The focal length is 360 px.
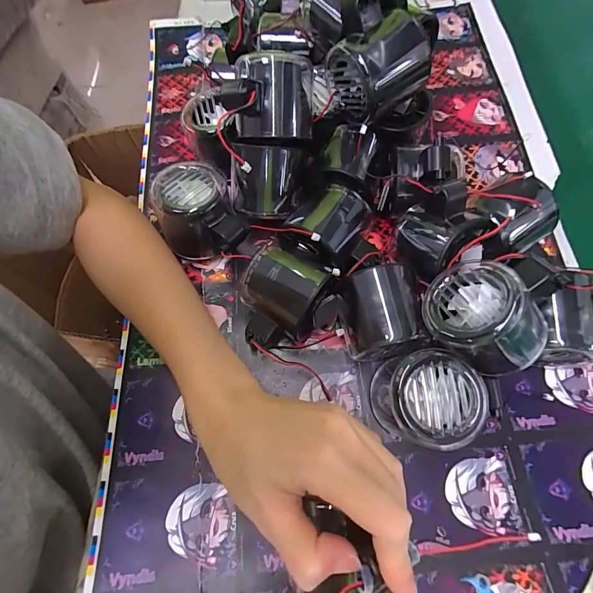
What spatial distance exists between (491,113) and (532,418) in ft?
0.935

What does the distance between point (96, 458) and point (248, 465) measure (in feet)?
0.557

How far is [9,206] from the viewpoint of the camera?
22.0cm

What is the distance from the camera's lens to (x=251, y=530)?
228 mm

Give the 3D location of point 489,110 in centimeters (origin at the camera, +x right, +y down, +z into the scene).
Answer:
(19.1, -18.5, 35.2)

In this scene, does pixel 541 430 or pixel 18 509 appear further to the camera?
pixel 541 430

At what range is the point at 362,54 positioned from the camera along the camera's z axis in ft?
0.768

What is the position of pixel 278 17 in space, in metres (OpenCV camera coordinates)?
(-0.017, -0.269, 0.342)

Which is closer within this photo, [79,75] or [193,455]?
[193,455]

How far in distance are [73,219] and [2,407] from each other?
0.420 feet

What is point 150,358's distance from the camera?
27.1cm

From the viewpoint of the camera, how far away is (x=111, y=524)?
224 mm

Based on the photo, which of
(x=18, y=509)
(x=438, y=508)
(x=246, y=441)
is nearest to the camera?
(x=246, y=441)

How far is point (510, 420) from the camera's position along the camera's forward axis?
252 mm

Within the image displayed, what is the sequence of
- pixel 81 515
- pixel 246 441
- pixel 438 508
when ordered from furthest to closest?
pixel 81 515 → pixel 438 508 → pixel 246 441

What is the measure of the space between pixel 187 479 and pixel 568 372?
28.3 centimetres

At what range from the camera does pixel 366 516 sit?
0.147 m

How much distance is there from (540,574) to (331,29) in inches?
15.93

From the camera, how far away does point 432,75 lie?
0.372m

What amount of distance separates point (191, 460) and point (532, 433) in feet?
0.780

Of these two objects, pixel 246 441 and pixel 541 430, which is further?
pixel 541 430

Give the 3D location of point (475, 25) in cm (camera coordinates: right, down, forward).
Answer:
(19.8, -30.0, 39.3)

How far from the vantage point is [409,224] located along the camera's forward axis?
0.270 metres
